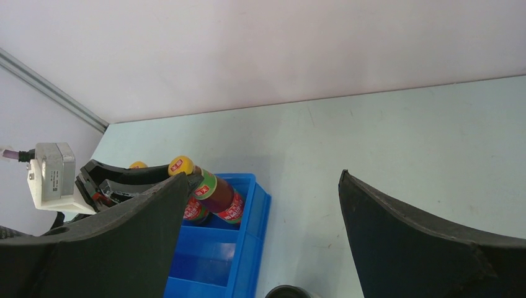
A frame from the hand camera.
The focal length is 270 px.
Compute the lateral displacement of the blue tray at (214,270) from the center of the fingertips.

left 3.4 inches

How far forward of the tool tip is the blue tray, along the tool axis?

1.8 inches

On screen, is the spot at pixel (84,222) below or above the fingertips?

below

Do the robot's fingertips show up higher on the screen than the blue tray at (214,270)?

yes

